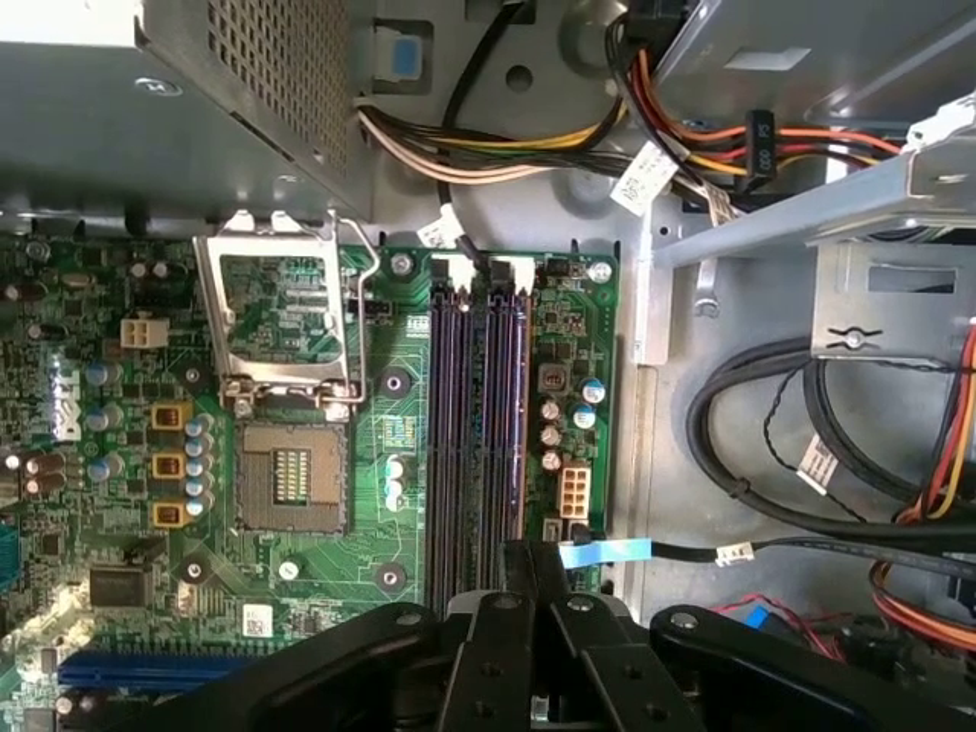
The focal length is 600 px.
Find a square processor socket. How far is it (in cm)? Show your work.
Pixel: (293, 468)
Opposite edges: (238, 477), (346, 480)
Apparent size = √((346 − 238)² + (480 − 477)²) = 108 px
Actual size ≈ 4.1 cm
Distance from the camera = focal length × actual size ÷ apparent size = 600 × 4.1 ÷ 108 = 22.8 cm
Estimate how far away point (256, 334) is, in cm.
22.1
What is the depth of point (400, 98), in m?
0.222
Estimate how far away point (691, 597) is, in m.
0.248
